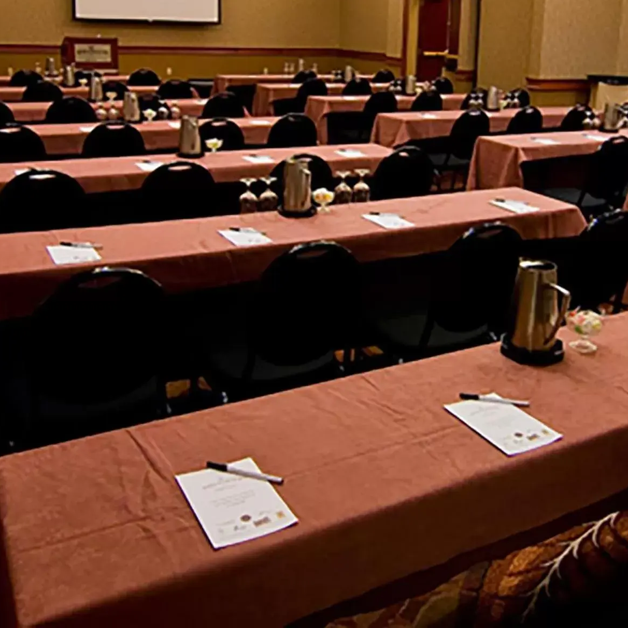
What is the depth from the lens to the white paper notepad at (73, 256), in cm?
304.0
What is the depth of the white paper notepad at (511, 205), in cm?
408.6
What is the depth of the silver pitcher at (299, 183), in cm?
370.5
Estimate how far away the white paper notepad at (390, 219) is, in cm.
368.9
